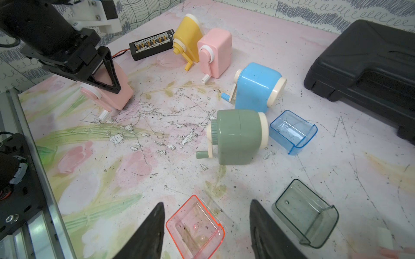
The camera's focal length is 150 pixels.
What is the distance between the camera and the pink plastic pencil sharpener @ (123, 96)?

30.9 centimeters

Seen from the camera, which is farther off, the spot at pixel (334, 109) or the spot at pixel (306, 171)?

the spot at pixel (334, 109)

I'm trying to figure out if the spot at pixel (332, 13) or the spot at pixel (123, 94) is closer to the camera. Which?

the spot at pixel (123, 94)

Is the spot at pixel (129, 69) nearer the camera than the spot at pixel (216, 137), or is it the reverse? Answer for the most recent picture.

the spot at pixel (216, 137)

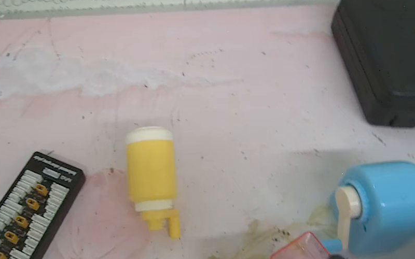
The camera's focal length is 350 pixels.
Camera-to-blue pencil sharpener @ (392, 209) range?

32.5 centimeters

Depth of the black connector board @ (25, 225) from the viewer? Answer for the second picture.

35.0 centimeters

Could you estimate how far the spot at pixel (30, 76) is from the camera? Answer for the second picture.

48.1 centimeters

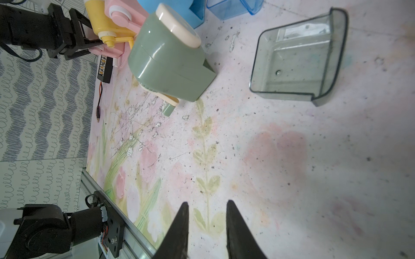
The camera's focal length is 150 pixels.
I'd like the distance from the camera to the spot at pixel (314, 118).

11.8 centimeters

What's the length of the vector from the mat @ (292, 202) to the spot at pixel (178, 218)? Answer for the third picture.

10.0 centimeters

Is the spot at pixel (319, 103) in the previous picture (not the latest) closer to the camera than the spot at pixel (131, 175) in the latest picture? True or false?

false

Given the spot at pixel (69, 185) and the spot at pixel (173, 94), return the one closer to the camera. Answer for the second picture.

the spot at pixel (69, 185)

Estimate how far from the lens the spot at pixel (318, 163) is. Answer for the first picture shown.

23.2 centimeters

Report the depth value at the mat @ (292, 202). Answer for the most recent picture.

12.3 centimeters

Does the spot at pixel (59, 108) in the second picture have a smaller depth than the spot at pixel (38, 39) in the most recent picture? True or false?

false

